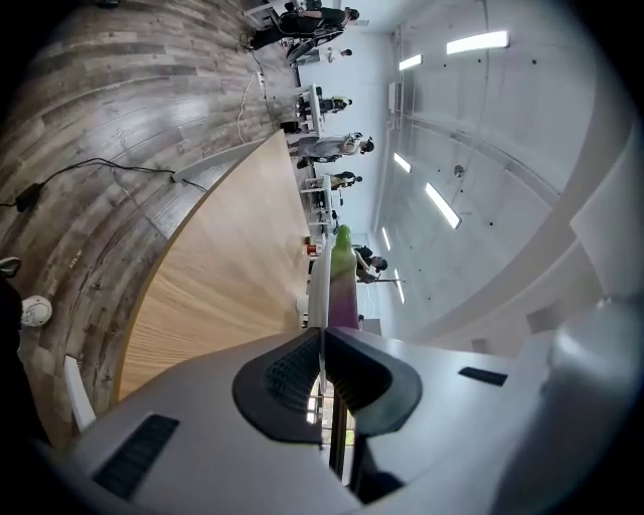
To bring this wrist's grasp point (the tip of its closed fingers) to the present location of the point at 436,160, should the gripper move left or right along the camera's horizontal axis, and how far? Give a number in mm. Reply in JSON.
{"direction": "right", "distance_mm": 2819}

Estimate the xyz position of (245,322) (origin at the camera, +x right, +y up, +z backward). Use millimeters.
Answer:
(-174, -152, -310)

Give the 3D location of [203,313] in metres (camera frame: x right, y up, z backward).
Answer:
(-0.188, -0.092, -0.200)

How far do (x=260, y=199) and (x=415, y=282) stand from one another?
5521 mm

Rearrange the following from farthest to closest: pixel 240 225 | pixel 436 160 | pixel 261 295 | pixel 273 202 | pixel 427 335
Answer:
1. pixel 436 160
2. pixel 427 335
3. pixel 273 202
4. pixel 261 295
5. pixel 240 225

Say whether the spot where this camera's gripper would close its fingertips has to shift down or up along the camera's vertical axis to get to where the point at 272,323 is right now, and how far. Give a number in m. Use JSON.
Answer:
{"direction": "down", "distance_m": 0.159}

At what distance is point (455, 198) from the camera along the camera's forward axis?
249.7 cm

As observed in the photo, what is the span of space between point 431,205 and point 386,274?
9.363 ft

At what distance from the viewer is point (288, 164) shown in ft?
1.991

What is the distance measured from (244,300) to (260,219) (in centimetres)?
21.4

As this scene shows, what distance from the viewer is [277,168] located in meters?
0.491

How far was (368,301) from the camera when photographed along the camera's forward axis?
16.310ft

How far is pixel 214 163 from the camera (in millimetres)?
570

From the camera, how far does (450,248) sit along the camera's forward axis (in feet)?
9.451

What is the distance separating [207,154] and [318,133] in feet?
5.664

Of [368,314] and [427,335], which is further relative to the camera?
[368,314]

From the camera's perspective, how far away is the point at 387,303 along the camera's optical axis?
490.2 cm

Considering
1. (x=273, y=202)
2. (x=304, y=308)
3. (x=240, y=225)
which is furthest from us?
(x=304, y=308)

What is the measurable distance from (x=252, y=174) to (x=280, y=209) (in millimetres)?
203

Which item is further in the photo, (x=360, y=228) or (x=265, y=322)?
(x=360, y=228)

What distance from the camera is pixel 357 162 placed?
475.3 cm

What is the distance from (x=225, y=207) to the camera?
25.8 cm

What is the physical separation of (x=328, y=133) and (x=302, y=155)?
3.088 m

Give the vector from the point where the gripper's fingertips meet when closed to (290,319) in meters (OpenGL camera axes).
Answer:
(-0.137, -0.214, -0.496)

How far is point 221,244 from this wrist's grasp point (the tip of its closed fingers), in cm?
24.9

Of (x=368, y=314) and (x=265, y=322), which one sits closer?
(x=265, y=322)

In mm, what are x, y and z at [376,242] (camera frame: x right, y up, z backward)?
(2411, 573, -6333)
